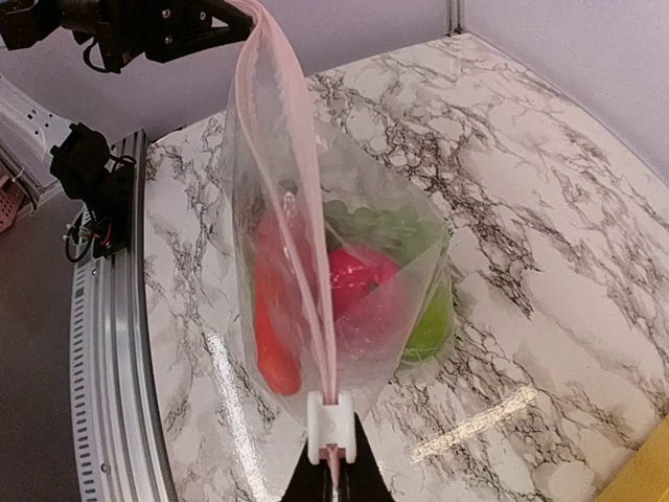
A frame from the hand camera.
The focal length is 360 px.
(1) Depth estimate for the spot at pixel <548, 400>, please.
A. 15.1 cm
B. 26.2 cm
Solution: B. 26.2 cm
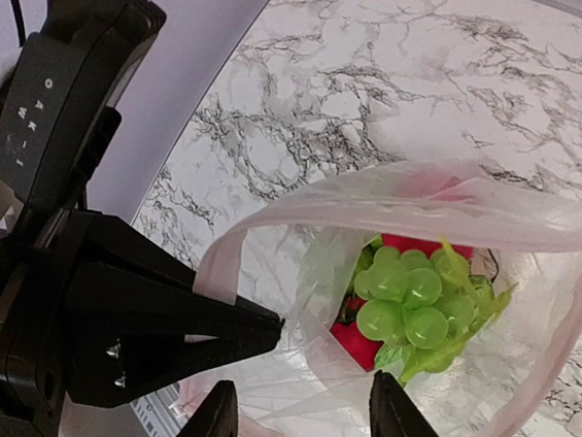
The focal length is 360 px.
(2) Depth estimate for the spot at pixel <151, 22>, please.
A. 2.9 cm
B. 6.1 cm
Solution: B. 6.1 cm
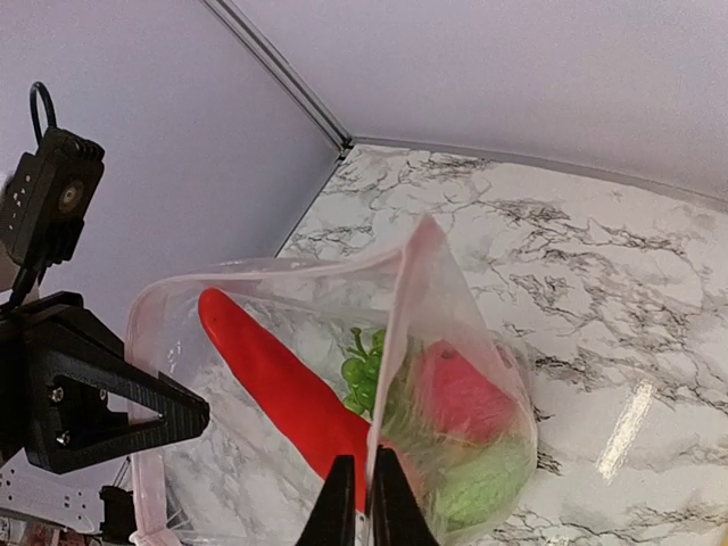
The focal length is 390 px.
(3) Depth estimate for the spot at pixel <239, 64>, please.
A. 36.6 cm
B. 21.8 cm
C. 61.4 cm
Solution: C. 61.4 cm
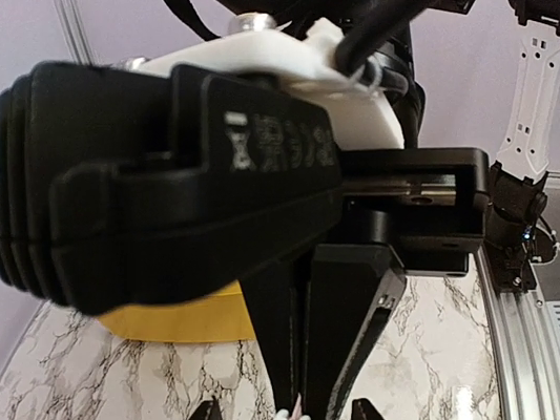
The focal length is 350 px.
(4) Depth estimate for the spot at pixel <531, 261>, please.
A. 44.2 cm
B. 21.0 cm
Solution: A. 44.2 cm
